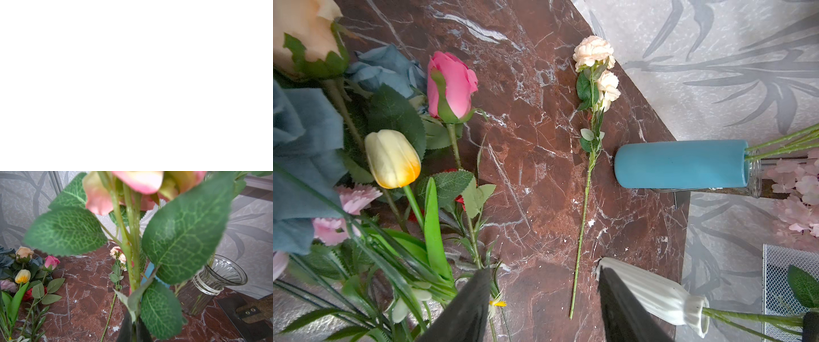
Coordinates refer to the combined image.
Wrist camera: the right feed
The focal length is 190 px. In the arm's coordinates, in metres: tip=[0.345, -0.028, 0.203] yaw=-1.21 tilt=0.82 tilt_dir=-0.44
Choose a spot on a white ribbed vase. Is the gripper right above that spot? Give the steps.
White ribbed vase: pixel (657, 296)
Going straight down, the gripper lands at: (458, 223)
Error right in the image ≈ 0.286 m
Error up in the image ≈ -0.130 m
Image right, in the arm's axes = (cos(yaw), sin(yaw)) = (cos(-1.21), sin(-1.21)) = (0.353, -0.936)
Image up, in the arm's axes = (-sin(yaw), cos(yaw)) = (0.936, 0.353)
Move = error right * image right + error up * image up = 0.286 * (0.353, -0.936) + (-0.130) * (0.936, 0.353) = (-0.021, -0.314) m
New position = tip + move = (0.345, -0.028) + (-0.021, -0.314) = (0.324, -0.342) m
Distance to move = sqrt((-0.021)^2 + (-0.314)^2) = 0.315 m
Lined up (within 0.02 m)? 0.315 >= 0.02, so no
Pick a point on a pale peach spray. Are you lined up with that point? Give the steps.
Pale peach spray: pixel (593, 89)
Going straight down, the gripper lands at: (458, 223)
Error right in the image ≈ 0.236 m
Error up in the image ≈ 0.215 m
Image right, in the arm's axes = (cos(yaw), sin(yaw)) = (cos(-1.21), sin(-1.21)) = (0.353, -0.936)
Image up, in the arm's axes = (-sin(yaw), cos(yaw)) = (0.936, 0.353)
Move = error right * image right + error up * image up = 0.236 * (0.353, -0.936) + 0.215 * (0.936, 0.353) = (0.285, -0.145) m
New position = tip + move = (0.345, -0.028) + (0.285, -0.145) = (0.630, -0.173) m
Distance to move = sqrt(0.285^2 + (-0.145)^2) = 0.320 m
Lined up (within 0.02 m)? 0.320 >= 0.02, so no
